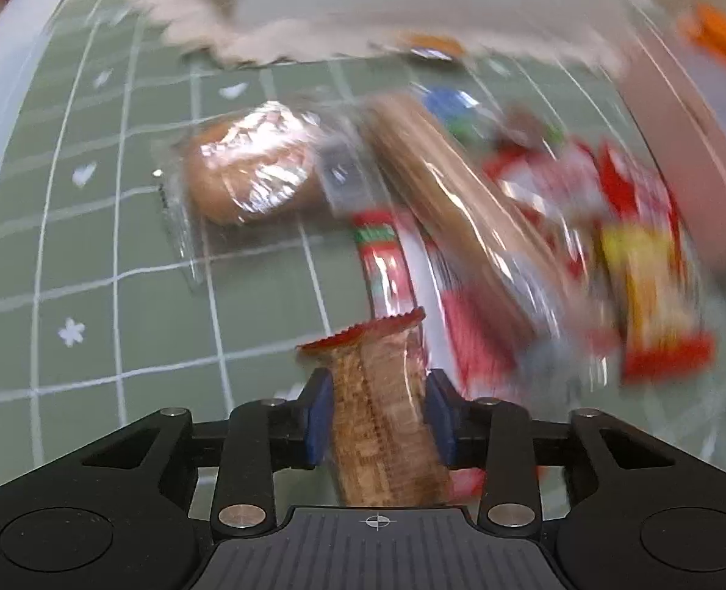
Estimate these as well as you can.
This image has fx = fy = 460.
Give me the depth of pixel (x=582, y=6). Report lengths in inches.
=> 12.9in
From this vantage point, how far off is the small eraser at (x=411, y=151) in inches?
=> no small eraser in this image
Pixel (x=319, y=300) from pixel (x=362, y=388), distance in inches?
=> 2.8in
At which pixel can you see a green checked tablecloth, and how far away, in inches?
=> (x=70, y=249), 8.3in
